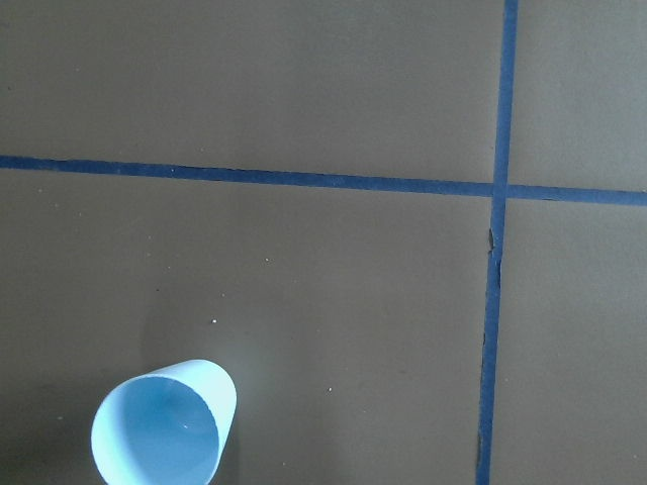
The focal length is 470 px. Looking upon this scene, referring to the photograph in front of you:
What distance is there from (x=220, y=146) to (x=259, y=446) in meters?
0.229

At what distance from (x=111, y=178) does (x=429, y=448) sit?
1.032ft

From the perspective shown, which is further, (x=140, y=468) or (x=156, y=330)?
(x=156, y=330)

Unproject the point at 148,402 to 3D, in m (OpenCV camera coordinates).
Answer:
(-0.126, 0.115, 0.333)

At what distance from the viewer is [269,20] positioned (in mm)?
355

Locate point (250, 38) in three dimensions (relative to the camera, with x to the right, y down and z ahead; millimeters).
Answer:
(-57, -154, 356)

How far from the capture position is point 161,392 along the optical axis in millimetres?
346

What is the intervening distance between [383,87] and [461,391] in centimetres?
23.4

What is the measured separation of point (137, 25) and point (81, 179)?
4.96 inches

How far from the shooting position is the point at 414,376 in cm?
34.8

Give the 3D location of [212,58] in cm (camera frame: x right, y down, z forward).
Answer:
(-8.5, -14.0, 35.7)

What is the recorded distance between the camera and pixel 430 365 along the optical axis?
0.348 metres

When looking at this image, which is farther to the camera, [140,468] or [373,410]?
[373,410]

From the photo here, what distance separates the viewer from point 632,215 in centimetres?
34.4

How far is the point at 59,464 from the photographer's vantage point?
357 mm

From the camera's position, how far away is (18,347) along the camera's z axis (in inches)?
14.16

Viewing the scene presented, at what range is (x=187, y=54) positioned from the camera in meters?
0.358

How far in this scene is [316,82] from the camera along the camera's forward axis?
35.4cm

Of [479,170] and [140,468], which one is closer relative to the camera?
[140,468]

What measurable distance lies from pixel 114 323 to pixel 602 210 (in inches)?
14.78

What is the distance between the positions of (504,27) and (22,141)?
0.378 metres
